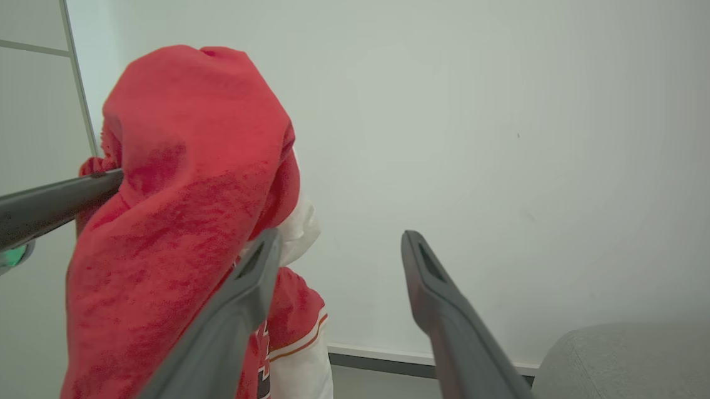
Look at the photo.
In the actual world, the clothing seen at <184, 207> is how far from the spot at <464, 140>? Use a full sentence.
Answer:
Between the clothing seen at <184, 207> and the spot at <464, 140>, the distance is 60.4 centimetres.
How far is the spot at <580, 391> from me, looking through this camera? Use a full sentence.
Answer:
The camera is separated from the spot at <580, 391> by 34.4 centimetres.
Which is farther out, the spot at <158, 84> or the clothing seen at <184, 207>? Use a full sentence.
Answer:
Of the spot at <158, 84> and the clothing seen at <184, 207>, the camera is farther from the spot at <158, 84>.
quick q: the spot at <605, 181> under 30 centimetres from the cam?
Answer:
nope
